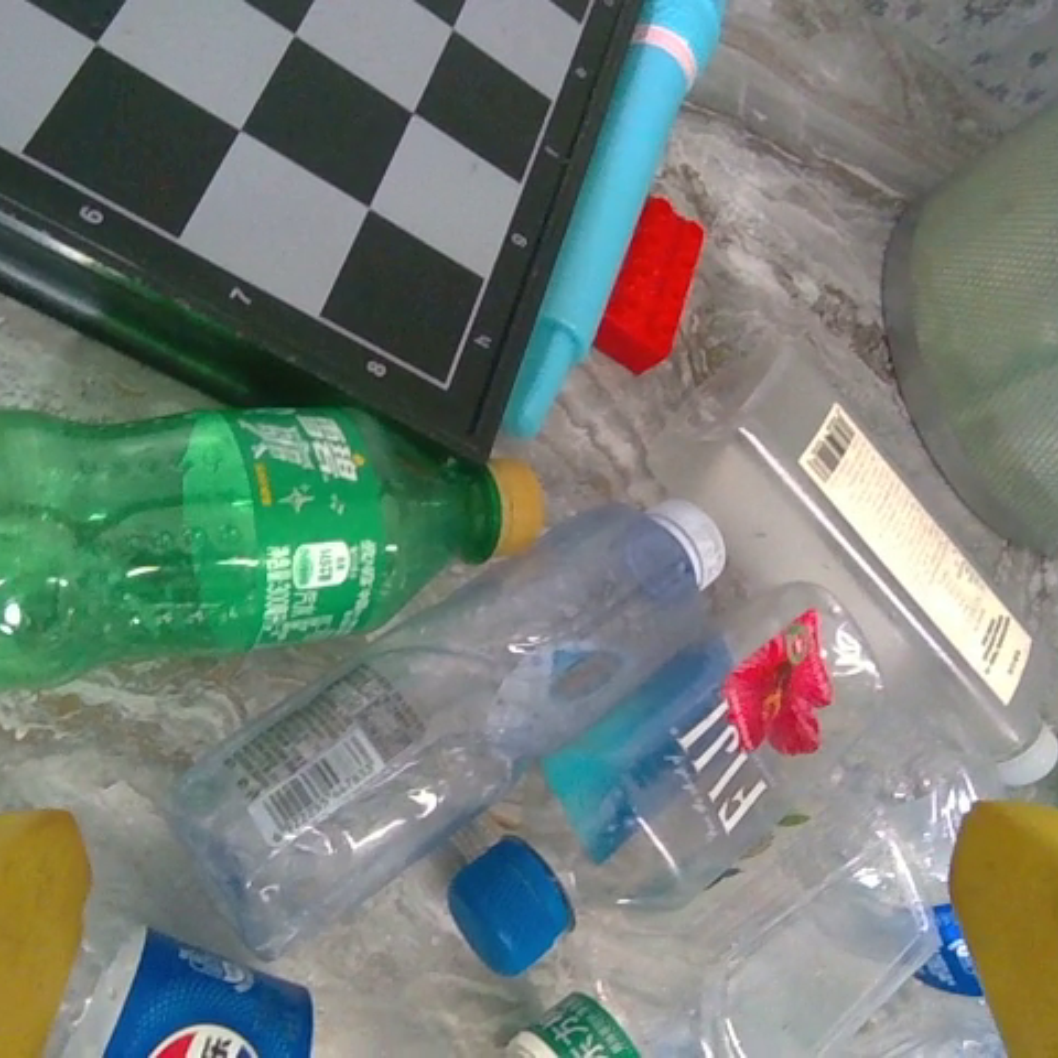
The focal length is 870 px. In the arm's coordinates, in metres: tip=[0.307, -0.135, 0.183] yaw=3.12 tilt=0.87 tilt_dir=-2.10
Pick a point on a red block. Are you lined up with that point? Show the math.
Red block: at (646, 283)
Going straight down, the gripper lands at: (258, 820)
Offset right in the image ≈ 0.135 m
Offset up in the image ≈ 0.188 m
Image right, in the arm's axes = (cos(yaw), sin(yaw)) = (cos(3.12), sin(3.12)) = (-1.000, 0.022)
Image up, in the arm's axes = (-sin(yaw), cos(yaw)) = (-0.022, -1.000)
Move = offset right × image right + offset up × image up = 0.135 × (-1.000, 0.022) + 0.188 × (-0.022, -1.000) = (-0.139, -0.185) m
New position = tip + move = (0.307, -0.135) + (-0.139, -0.185) = (0.168, -0.320) m
Length of the move = √((-0.139)² + (-0.185)²) = 0.231 m
Lined up (within 0.02 m)? 0.231 ≥ 0.02, so no
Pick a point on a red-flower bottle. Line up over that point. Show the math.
Red-flower bottle: at (735, 739)
Going straight down, the gripper lands at: (258, 820)
Offset right in the image ≈ 0.139 m
Offset up in the image ≈ 0.021 m
Image right, in the arm's axes = (cos(yaw), sin(yaw)) = (cos(3.12), sin(3.12)) = (-1.000, 0.022)
Image up, in the arm's axes = (-sin(yaw), cos(yaw)) = (-0.022, -1.000)
Move = offset right × image right + offset up × image up = 0.139 × (-1.000, 0.022) + 0.021 × (-0.022, -1.000) = (-0.139, -0.018) m
New position = tip + move = (0.307, -0.135) + (-0.139, -0.018) = (0.168, -0.153) m
Length of the move = √((-0.139)² + (-0.018)²) = 0.140 m
Lined up before moving (within 0.02 m)? 0.140 ≥ 0.02, so no
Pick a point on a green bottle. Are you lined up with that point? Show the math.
Green bottle: at (139, 541)
Going straight down, the gripper lands at: (258, 820)
Offset right in the image ≈ -0.031 m
Offset up in the image ≈ 0.057 m
Image right, in the arm's axes = (cos(yaw), sin(yaw)) = (cos(3.12), sin(3.12)) = (-1.000, 0.022)
Image up, in the arm's axes = (-sin(yaw), cos(yaw)) = (-0.022, -1.000)
Move = offset right × image right + offset up × image up = -0.031 × (-1.000, 0.022) + 0.057 × (-0.022, -1.000) = (0.030, -0.058) m
New position = tip + move = (0.307, -0.135) + (0.030, -0.058) = (0.337, -0.193) m
Length of the move = √(0.030² + (-0.058)²) = 0.065 m
Lined up (within 0.02 m)? 0.065 ≥ 0.02, so no
